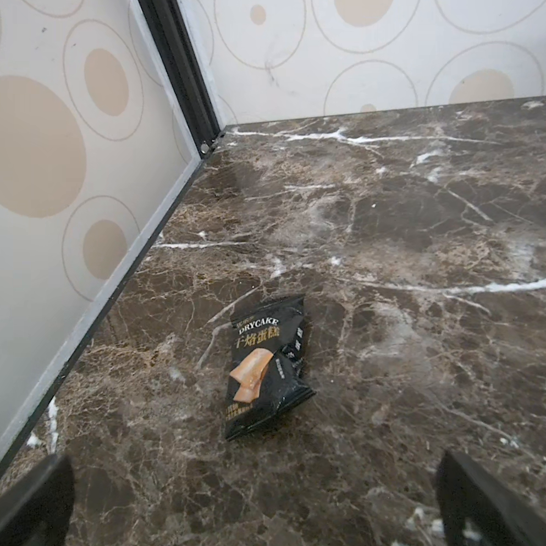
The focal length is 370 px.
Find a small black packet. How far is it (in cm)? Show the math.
Position in the image: (268, 390)
Edges: (257, 307), (270, 422)
Size in pixels = √((270 − 257)² + (422 − 307)²) = 116 px
Actual size ≈ 6.6 cm
Distance from the camera = focal length × actual size ÷ size in pixels = 370 × 6.6 ÷ 116 = 21.1 cm
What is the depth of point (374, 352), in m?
0.216
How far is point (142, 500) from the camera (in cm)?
19.7
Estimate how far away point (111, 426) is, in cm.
23.1
